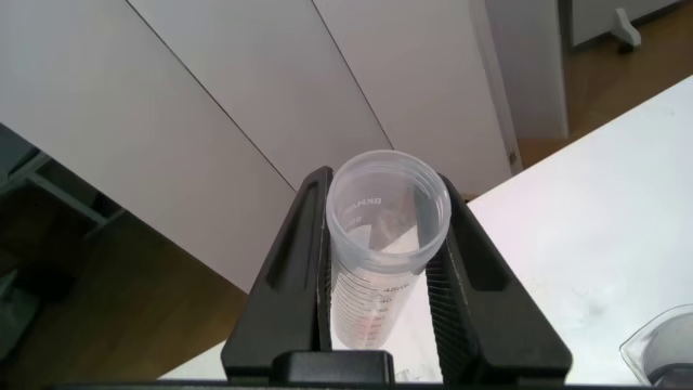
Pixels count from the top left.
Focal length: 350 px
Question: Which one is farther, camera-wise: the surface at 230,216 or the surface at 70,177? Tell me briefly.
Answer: Probably the surface at 70,177.

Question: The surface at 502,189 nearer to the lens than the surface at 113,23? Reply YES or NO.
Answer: YES

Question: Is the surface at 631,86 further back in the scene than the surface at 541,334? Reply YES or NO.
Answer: YES

